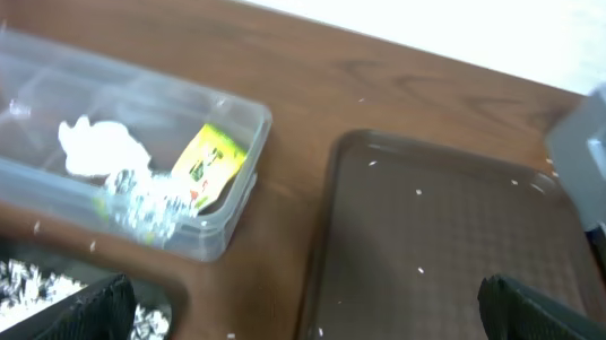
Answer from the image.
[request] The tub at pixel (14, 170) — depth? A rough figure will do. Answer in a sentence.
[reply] It's 28 centimetres away.
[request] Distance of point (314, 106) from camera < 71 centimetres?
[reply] Yes.
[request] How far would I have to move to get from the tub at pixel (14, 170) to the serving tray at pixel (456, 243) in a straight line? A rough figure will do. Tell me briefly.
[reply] 40 centimetres or so.
